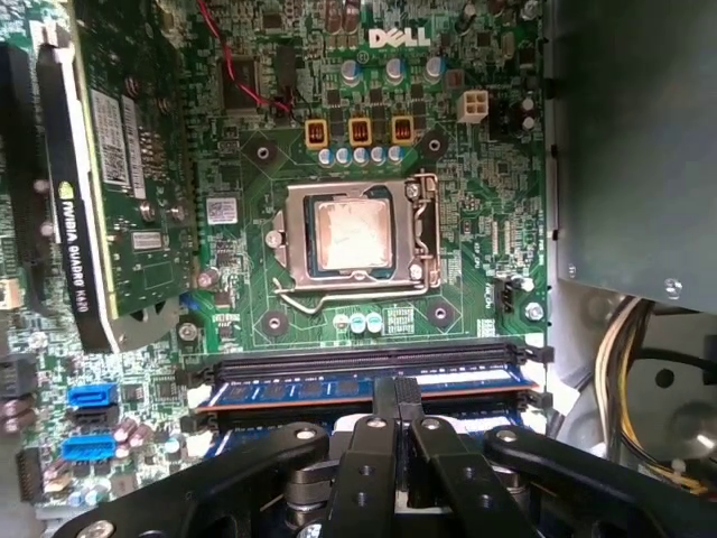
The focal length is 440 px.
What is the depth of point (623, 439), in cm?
20.9
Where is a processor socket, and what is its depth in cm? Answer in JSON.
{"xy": [362, 238], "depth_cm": 19.3}
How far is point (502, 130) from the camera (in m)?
0.19
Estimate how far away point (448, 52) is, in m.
0.19
